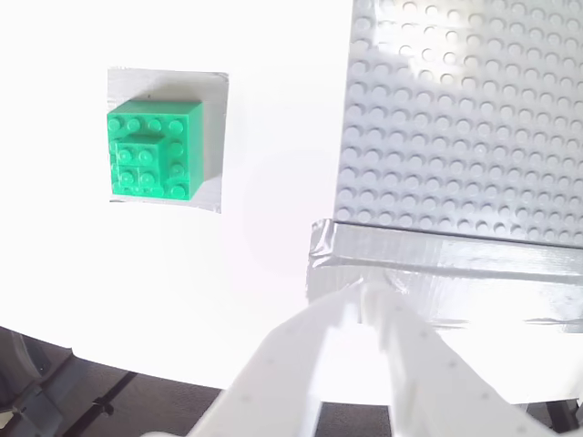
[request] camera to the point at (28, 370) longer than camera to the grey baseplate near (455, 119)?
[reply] yep
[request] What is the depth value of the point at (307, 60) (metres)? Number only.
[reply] 0.173
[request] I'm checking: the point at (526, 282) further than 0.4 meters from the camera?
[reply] nope
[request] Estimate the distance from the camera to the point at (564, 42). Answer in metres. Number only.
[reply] 0.159
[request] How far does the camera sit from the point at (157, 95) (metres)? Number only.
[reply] 0.180
